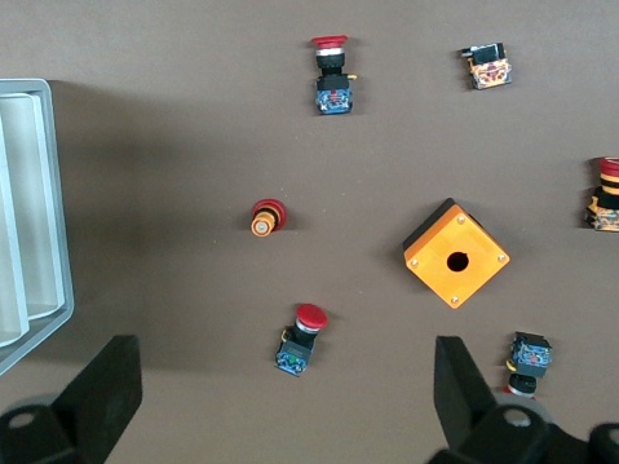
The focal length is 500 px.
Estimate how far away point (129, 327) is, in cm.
61.1
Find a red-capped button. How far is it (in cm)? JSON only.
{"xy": [313, 317], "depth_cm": 56.8}
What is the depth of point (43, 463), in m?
0.087
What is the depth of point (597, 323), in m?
0.568
